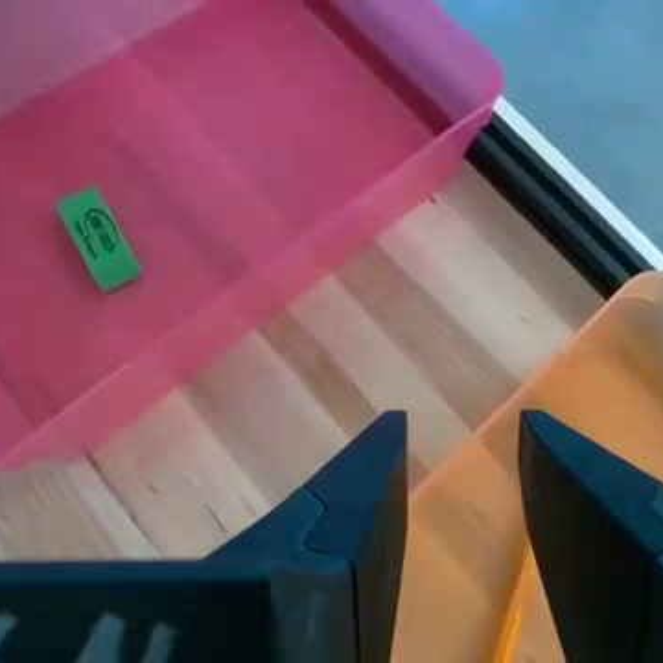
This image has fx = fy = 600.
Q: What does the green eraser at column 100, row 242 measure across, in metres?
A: 0.020
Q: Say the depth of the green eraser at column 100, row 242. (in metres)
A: 0.273
